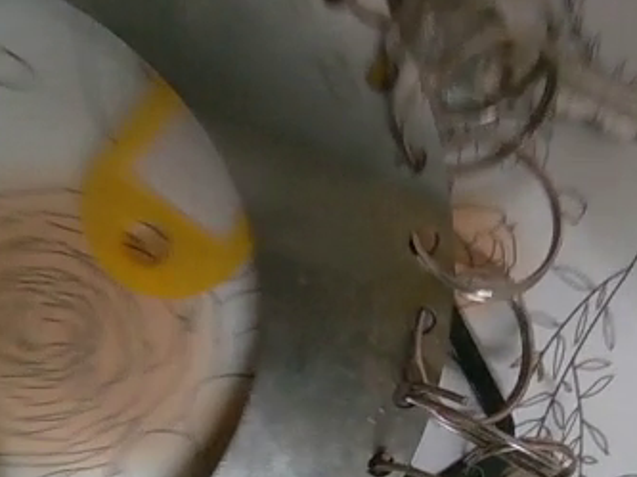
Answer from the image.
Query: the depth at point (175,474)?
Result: 107 millimetres
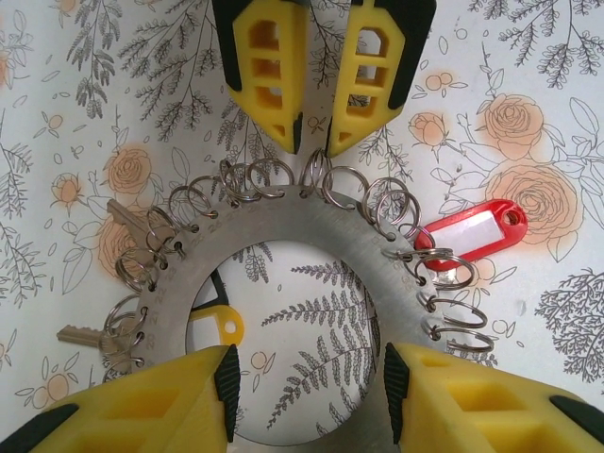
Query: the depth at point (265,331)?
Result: 168 millimetres
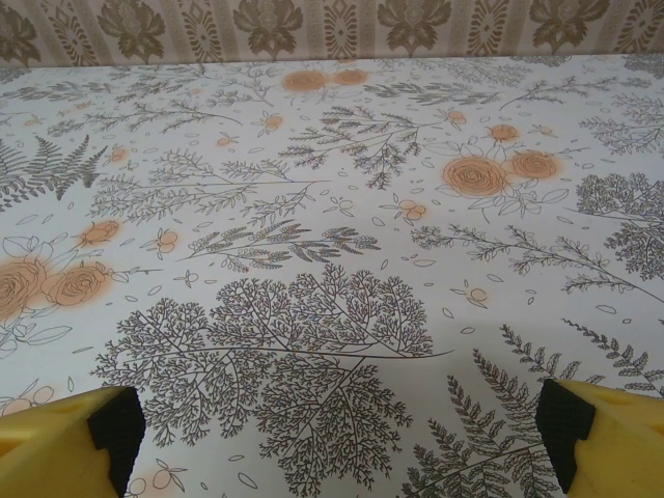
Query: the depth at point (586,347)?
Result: 178 millimetres
